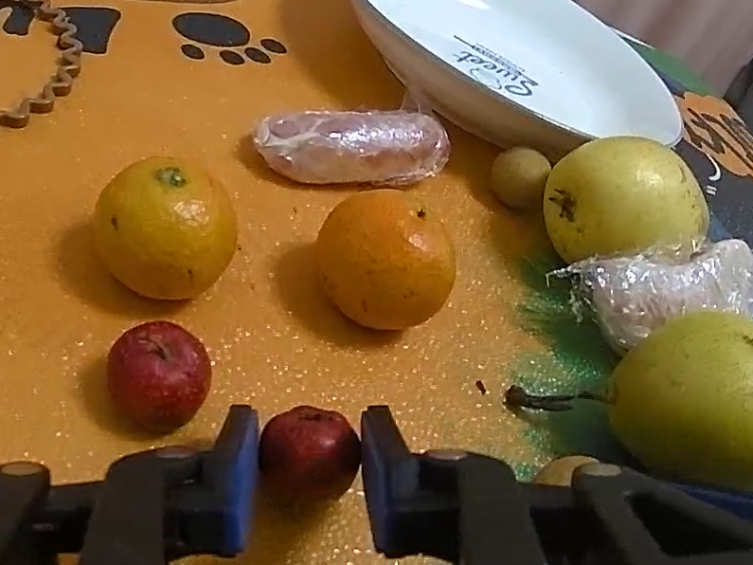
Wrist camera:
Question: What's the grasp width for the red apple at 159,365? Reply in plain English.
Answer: Best guess: 25 mm.

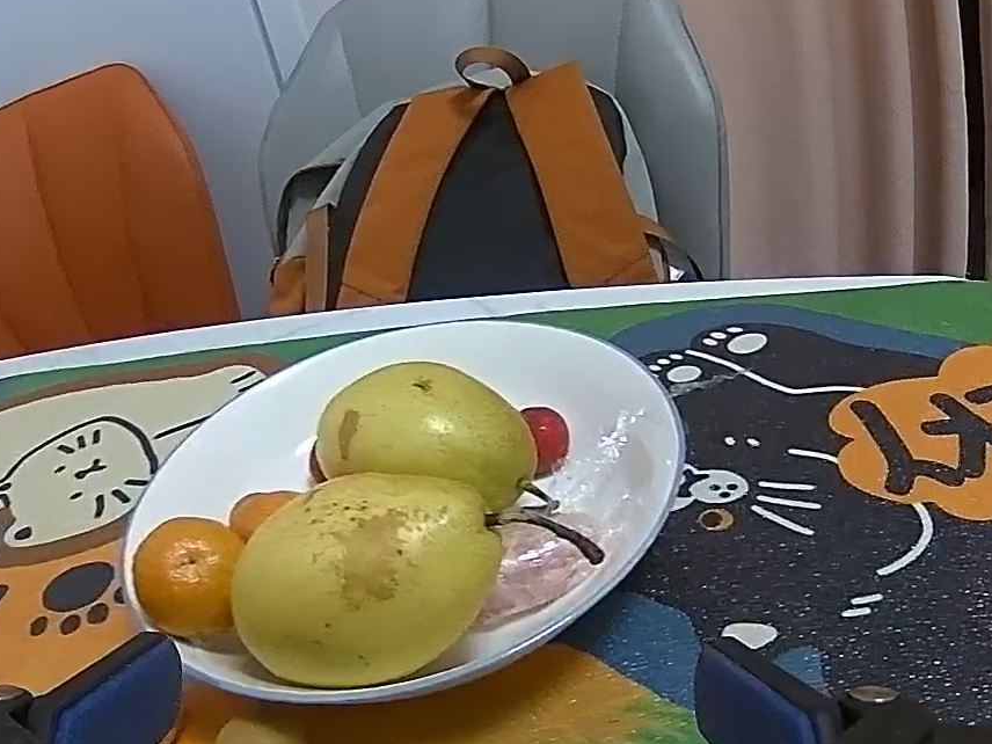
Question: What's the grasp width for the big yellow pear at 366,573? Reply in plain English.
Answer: Best guess: 74 mm.

